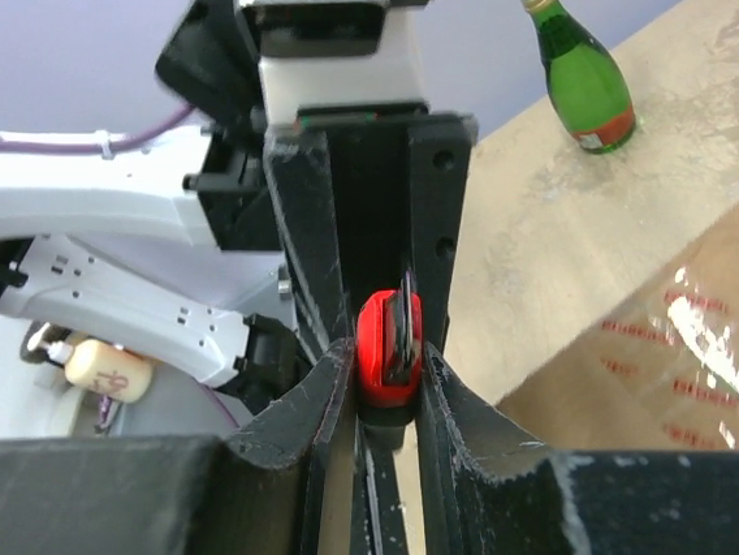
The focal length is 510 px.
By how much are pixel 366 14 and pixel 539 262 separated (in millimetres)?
411

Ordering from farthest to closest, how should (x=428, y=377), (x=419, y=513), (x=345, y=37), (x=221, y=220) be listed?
1. (x=419, y=513)
2. (x=221, y=220)
3. (x=345, y=37)
4. (x=428, y=377)

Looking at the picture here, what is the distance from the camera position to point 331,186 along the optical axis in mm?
177

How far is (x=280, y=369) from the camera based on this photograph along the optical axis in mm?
518

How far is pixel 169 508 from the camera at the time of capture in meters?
0.032

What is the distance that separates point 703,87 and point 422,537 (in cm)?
50.9

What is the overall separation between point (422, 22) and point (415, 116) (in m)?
0.467

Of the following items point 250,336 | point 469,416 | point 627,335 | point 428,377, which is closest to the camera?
point 469,416

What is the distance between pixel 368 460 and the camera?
0.533m

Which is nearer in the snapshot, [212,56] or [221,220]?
[212,56]

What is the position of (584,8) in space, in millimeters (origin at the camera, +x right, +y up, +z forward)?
(251, 313, 587)

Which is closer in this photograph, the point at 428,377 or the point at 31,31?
the point at 428,377

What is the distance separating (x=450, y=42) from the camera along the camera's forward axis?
60.2 cm

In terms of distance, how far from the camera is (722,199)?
0.423m

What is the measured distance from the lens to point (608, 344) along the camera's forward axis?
0.231 metres

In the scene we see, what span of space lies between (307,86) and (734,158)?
1.405ft

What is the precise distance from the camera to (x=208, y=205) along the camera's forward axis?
11.71 inches

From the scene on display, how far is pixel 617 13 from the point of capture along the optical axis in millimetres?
592

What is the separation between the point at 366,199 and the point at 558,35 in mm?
359

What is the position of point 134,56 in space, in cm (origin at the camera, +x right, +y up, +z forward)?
(-25.7, 24.2, 57.4)

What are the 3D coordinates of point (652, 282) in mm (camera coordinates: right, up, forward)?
(133, -2, 233)

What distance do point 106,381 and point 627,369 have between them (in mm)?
862

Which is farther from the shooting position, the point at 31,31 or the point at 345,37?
the point at 31,31
